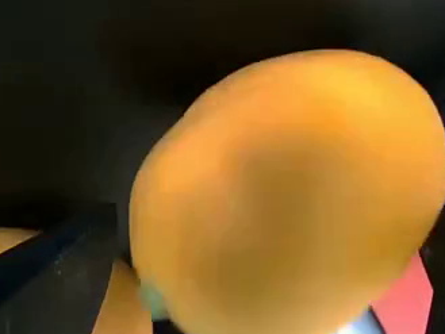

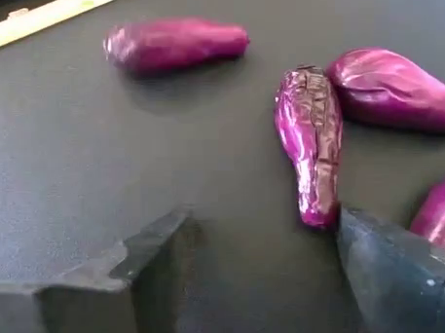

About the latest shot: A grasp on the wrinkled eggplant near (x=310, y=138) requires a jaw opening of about 1.9 centimetres.
